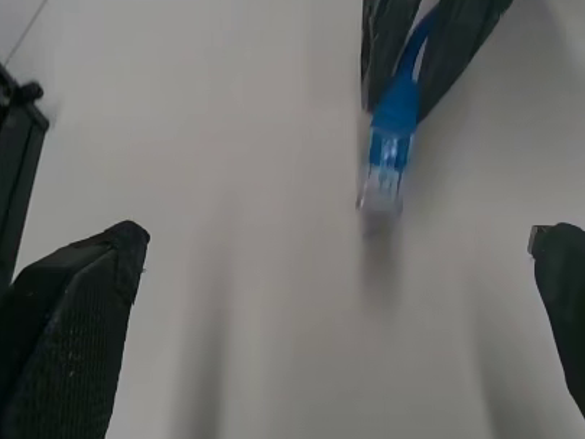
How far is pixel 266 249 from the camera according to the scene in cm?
19.7

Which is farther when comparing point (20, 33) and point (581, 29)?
point (20, 33)

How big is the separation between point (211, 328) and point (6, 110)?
0.467 ft

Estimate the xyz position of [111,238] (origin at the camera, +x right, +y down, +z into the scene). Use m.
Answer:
(-0.029, 0.003, 0.093)

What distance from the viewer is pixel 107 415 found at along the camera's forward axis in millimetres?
84

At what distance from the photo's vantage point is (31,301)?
0.226ft

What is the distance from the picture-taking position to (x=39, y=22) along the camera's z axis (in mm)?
347

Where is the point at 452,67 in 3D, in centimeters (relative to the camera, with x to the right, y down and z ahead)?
(4.4, -4.2, 15.3)

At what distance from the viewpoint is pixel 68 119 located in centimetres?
27.7

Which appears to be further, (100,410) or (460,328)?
(460,328)

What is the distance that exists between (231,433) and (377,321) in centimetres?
5.2

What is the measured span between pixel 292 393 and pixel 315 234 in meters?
0.054

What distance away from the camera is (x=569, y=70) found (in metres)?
0.213

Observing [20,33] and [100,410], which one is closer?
[100,410]

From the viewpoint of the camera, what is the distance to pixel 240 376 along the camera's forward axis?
17.1 cm

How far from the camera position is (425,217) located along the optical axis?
0.186 meters

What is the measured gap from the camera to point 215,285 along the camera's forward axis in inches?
7.61

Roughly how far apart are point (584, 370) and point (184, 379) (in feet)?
0.403

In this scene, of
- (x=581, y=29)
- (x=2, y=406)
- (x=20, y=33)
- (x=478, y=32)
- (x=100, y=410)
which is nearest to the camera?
(x=2, y=406)

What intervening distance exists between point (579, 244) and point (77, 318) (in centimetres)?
7.3

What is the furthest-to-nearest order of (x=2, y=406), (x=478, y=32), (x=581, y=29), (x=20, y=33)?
(x=20, y=33) > (x=581, y=29) > (x=478, y=32) > (x=2, y=406)

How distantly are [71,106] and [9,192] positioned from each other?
69 mm

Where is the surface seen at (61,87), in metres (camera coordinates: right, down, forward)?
(-0.121, -0.070, 0.294)
